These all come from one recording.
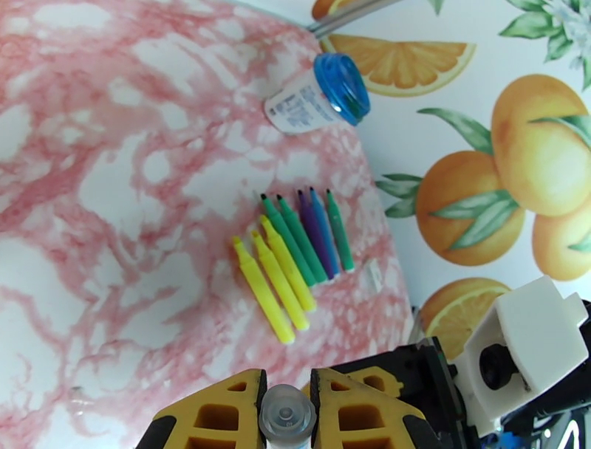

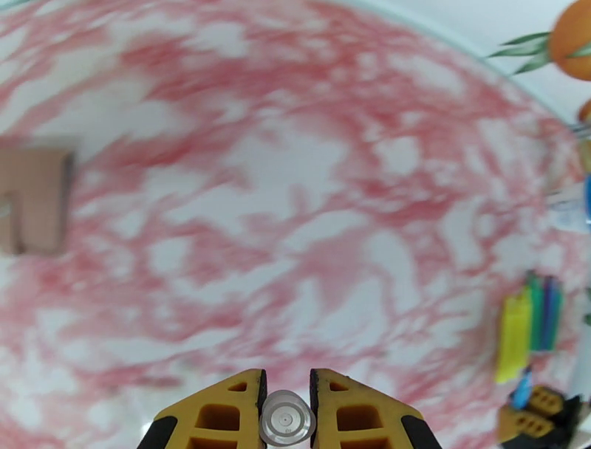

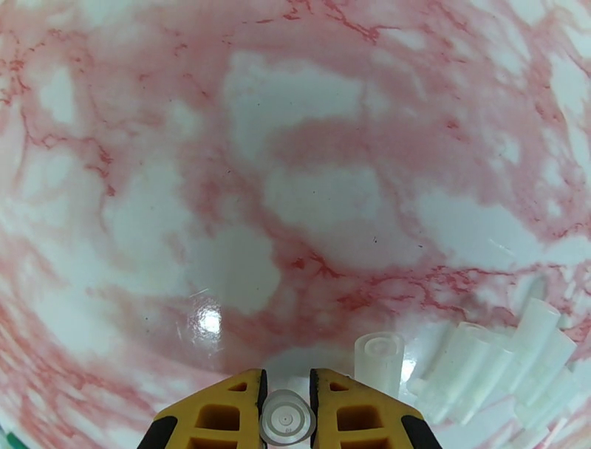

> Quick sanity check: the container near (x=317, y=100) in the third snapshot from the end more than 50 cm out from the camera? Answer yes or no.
No
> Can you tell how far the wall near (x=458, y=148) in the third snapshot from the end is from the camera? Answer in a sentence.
The estimated depth of the wall near (x=458, y=148) in the third snapshot from the end from the camera is 57.5 cm.
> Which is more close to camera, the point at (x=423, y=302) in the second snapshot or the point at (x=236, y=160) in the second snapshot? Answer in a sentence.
The point at (x=423, y=302) in the second snapshot and the point at (x=236, y=160) in the second snapshot differ in depth, and the closer of them is the point at (x=236, y=160) in the second snapshot.
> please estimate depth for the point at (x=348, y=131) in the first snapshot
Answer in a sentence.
From where the picture was taken, the point at (x=348, y=131) in the first snapshot is about 58.3 cm away.
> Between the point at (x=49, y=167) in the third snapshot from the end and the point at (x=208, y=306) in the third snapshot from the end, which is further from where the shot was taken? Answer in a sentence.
Between the point at (x=49, y=167) in the third snapshot from the end and the point at (x=208, y=306) in the third snapshot from the end, the one that lies farther from the camera is the point at (x=208, y=306) in the third snapshot from the end.
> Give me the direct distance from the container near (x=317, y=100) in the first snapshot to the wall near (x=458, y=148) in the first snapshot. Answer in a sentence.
Taking depth into account, the container near (x=317, y=100) in the first snapshot and the wall near (x=458, y=148) in the first snapshot are 41.3 cm apart.
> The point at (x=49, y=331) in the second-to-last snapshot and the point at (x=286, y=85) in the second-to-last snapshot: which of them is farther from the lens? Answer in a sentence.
As for the point at (x=49, y=331) in the second-to-last snapshot and the point at (x=286, y=85) in the second-to-last snapshot, the farther away is the point at (x=286, y=85) in the second-to-last snapshot.
